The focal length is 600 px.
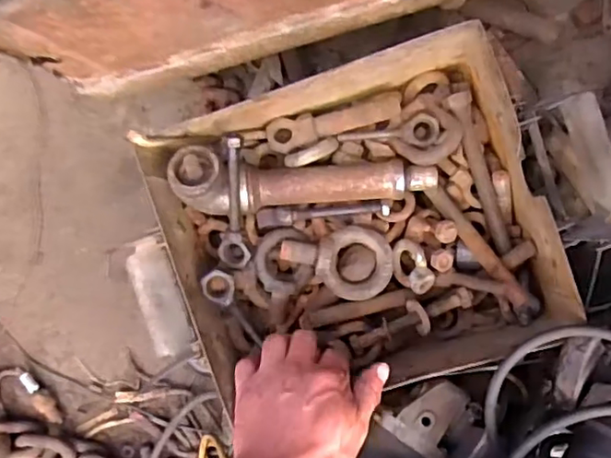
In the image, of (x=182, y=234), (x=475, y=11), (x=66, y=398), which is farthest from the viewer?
(x=66, y=398)

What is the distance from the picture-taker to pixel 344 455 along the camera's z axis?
414 mm

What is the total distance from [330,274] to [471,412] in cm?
17.0

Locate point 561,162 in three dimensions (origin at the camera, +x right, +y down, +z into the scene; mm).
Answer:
(261, -67, 608)

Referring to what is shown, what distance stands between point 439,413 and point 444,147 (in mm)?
235

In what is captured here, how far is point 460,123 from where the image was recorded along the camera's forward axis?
1.811ft

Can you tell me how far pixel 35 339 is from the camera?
67.8 cm

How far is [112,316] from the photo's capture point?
665 mm

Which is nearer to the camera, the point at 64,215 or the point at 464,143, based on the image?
the point at 464,143

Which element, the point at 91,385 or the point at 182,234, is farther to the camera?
the point at 91,385

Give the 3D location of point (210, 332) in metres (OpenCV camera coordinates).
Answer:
(-0.082, 0.090, 0.524)

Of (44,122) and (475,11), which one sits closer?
(475,11)

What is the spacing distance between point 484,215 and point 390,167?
0.104 m

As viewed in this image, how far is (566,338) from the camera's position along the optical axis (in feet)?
1.477

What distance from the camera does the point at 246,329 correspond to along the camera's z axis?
0.543 m

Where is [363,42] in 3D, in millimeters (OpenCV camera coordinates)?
(63, -199, 655)

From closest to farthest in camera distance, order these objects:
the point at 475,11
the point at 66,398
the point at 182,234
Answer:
the point at 182,234, the point at 475,11, the point at 66,398

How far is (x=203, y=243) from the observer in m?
0.578

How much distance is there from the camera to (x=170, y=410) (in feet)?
2.164

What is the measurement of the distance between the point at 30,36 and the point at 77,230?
29.6 cm

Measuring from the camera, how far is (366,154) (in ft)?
1.901

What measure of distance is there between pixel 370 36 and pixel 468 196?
210 mm

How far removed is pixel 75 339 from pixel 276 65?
370 mm
